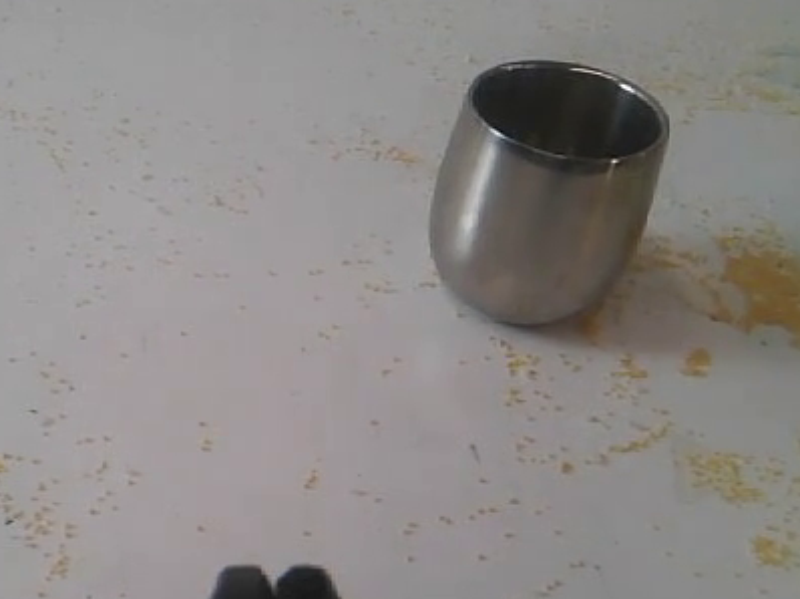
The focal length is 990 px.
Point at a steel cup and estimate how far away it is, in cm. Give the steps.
Pixel: (545, 187)
Edges: (500, 323), (585, 67)
Apparent size = √((585 − 500)² + (323 − 67)²) = 270 px
Physical size ≈ 9.3 cm
Distance = focal length × physical size / apparent size = 990 × 9.3 / 270 = 34.1 cm
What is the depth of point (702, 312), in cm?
37.3
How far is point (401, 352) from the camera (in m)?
0.35
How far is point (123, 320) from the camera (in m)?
0.35
